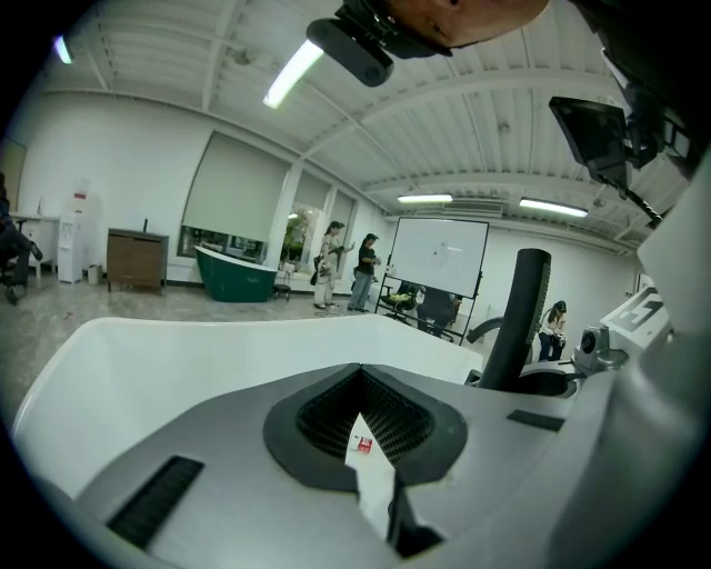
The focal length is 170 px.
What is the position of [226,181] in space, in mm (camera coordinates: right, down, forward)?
(-2101, -1614, 2029)

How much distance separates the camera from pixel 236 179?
2.127m

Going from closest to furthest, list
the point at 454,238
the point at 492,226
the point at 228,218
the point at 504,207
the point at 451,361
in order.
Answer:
the point at 451,361, the point at 454,238, the point at 228,218, the point at 504,207, the point at 492,226

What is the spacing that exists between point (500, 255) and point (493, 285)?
709mm

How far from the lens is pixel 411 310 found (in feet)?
9.294

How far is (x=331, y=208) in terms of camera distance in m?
3.546

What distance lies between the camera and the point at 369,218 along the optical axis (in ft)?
14.373

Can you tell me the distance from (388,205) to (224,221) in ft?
12.827

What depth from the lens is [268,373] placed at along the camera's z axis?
1.918 ft

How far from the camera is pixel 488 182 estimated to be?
2.028 m

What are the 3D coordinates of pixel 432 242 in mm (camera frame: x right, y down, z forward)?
(926, -496, 1953)

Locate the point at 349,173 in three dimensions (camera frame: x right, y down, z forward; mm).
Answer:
(-190, -2413, 3339)

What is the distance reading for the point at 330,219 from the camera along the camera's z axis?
11.978 ft

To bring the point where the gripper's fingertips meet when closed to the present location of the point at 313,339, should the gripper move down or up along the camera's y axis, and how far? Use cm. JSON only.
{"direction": "down", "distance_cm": 20.6}

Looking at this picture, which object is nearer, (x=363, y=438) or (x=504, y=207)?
(x=363, y=438)

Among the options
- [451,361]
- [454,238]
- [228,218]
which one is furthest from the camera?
[228,218]

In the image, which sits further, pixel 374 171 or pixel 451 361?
pixel 374 171

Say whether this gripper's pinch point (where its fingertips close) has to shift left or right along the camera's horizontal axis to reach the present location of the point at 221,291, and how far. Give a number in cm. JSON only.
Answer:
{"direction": "left", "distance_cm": 177.2}

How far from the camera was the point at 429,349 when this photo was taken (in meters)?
0.854

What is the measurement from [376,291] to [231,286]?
3.172m

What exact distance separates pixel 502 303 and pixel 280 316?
14.151ft

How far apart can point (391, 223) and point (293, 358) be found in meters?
4.846

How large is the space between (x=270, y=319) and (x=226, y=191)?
218.3cm

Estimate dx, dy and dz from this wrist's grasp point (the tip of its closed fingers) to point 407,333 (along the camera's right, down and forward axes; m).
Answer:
(0.287, 0.254, 0.852)

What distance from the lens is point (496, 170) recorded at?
1903 mm

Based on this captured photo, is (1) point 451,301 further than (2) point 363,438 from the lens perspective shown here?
Yes

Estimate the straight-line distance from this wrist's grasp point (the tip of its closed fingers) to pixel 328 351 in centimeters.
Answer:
76.3
